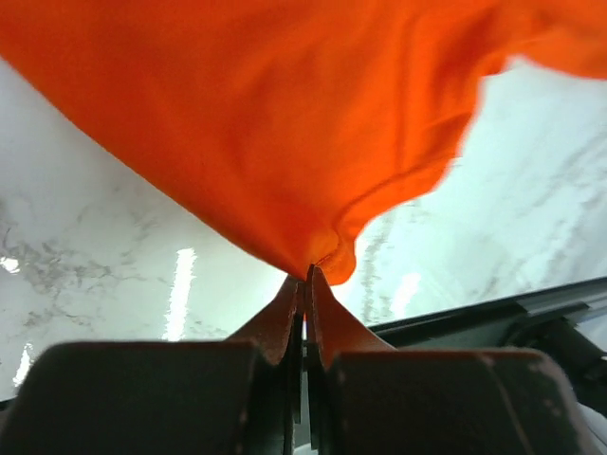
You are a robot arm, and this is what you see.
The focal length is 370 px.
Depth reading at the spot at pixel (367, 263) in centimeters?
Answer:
22.7
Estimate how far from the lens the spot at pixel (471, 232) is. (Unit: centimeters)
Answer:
26.5
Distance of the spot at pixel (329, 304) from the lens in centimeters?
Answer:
10.3
